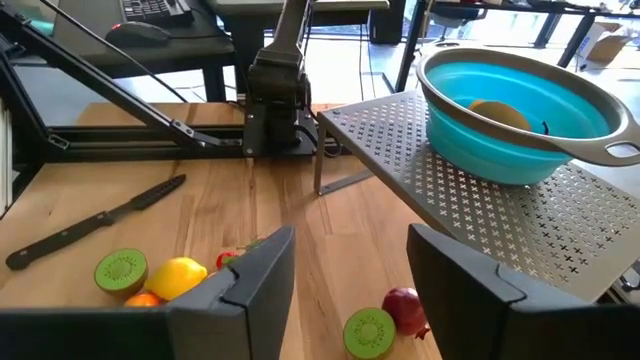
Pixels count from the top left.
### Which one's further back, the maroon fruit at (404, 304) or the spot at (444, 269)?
The more distant is the maroon fruit at (404, 304).

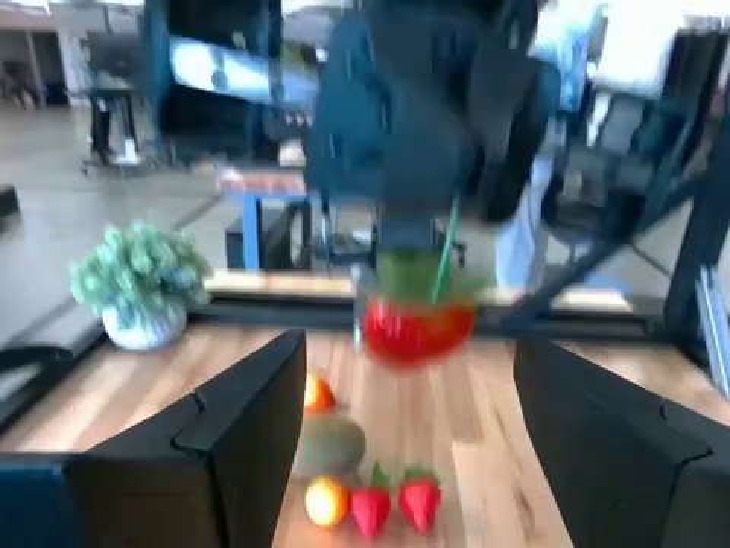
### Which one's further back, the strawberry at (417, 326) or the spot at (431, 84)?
The more distant is the spot at (431, 84).

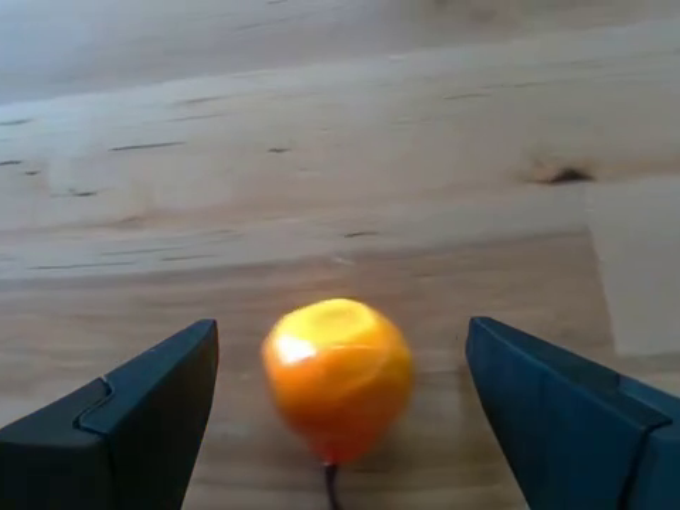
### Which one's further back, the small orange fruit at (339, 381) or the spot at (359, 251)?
The more distant is the spot at (359, 251).

